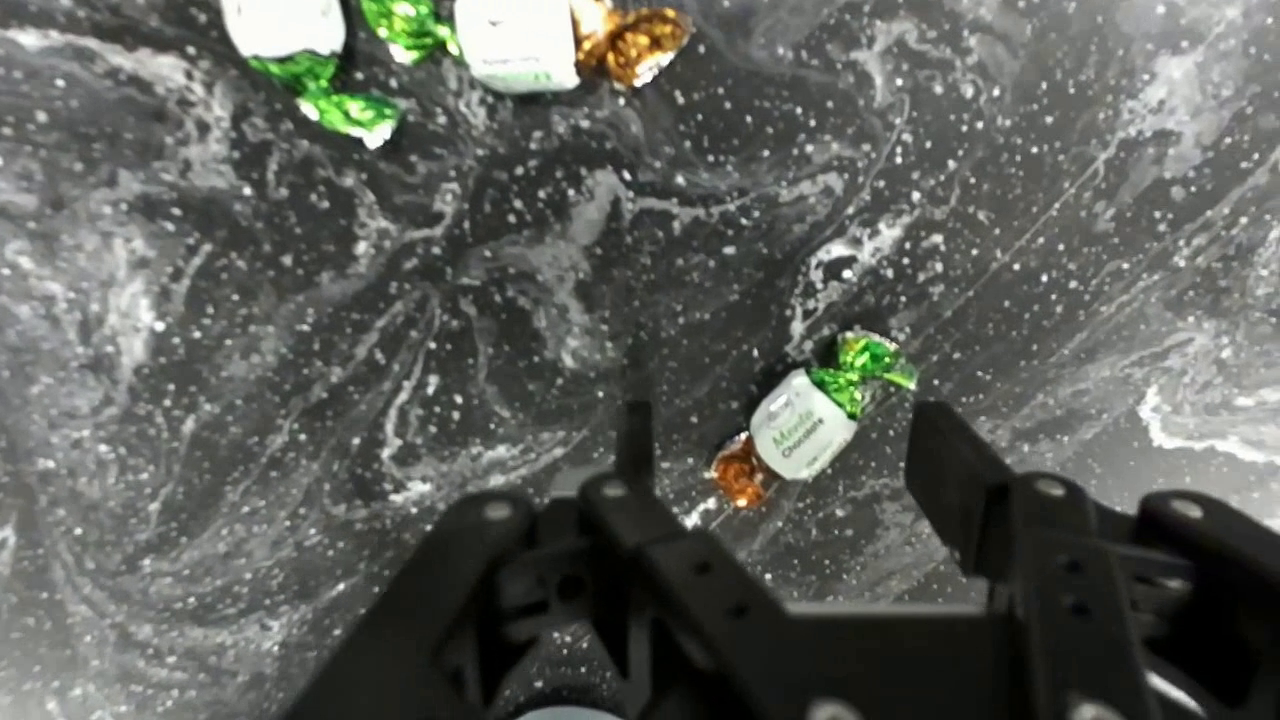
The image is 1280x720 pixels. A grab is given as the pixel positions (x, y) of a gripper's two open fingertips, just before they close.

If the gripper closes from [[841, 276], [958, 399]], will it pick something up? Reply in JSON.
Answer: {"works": false, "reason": "slips"}

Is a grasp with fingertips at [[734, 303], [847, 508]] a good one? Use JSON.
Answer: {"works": true}

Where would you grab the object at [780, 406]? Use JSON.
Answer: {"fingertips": [[765, 303], [871, 482]]}

